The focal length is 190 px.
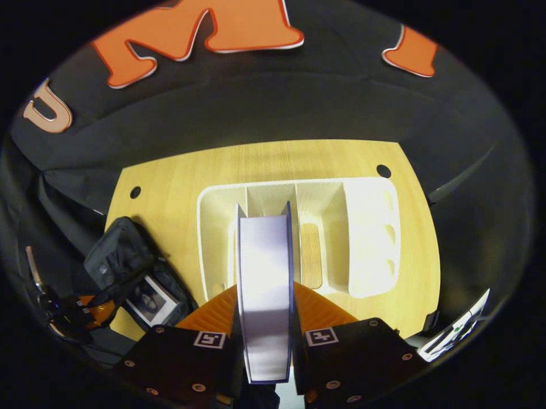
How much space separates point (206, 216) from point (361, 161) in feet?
1.582

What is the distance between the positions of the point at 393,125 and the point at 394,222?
14.54 inches

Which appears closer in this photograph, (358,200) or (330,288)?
(358,200)

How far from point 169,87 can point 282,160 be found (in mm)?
380

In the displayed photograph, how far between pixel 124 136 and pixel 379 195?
648 mm

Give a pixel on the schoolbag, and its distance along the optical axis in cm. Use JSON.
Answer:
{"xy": [119, 258], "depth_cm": 34.5}

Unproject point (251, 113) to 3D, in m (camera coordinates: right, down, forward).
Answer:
(-0.048, -0.248, 0.384)

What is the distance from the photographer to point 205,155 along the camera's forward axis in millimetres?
552

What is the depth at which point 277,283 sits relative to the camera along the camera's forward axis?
117 mm

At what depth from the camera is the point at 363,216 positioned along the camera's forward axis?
0.909ft

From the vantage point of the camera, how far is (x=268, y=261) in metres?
0.123

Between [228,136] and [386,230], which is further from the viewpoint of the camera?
[228,136]

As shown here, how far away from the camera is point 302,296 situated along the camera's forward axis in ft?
0.386

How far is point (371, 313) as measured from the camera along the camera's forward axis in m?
0.329

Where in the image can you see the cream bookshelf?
[372,238]

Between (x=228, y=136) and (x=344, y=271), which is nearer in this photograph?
(x=344, y=271)

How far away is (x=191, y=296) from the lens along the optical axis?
0.379 m

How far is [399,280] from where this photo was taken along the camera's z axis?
1.171 ft

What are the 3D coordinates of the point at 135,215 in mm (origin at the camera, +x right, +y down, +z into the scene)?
(-460, 37, 483)
